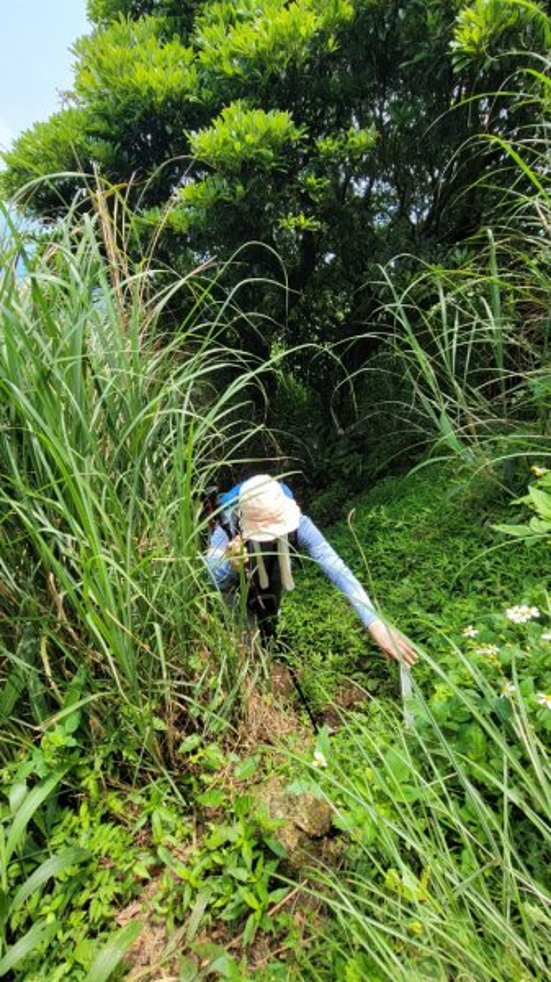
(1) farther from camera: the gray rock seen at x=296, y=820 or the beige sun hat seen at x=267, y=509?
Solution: the beige sun hat
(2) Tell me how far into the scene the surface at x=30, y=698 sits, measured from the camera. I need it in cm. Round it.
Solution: 167 centimetres
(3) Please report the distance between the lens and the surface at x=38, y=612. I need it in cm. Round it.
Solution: 172 centimetres
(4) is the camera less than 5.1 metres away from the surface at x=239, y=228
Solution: yes
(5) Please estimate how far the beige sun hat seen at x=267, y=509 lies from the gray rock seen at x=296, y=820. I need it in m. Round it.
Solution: 1.21 metres
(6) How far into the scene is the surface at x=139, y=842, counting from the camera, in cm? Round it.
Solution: 165 centimetres
